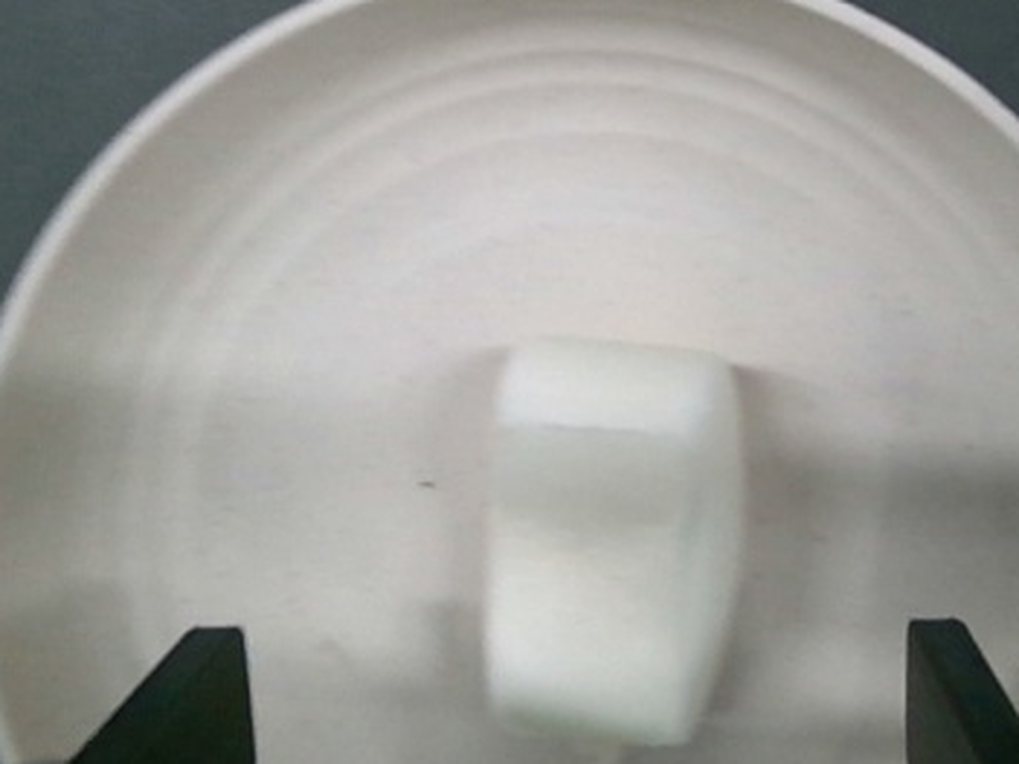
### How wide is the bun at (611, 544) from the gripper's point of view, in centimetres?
I'd estimate 4.6 cm.

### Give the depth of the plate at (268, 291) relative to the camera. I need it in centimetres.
It's about 19.3 cm away.

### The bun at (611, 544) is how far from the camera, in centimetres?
Roughly 19.8 cm from the viewpoint.

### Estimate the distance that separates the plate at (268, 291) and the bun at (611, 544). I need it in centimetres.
7.4 cm

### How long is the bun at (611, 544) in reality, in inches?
2.7 in, roughly.

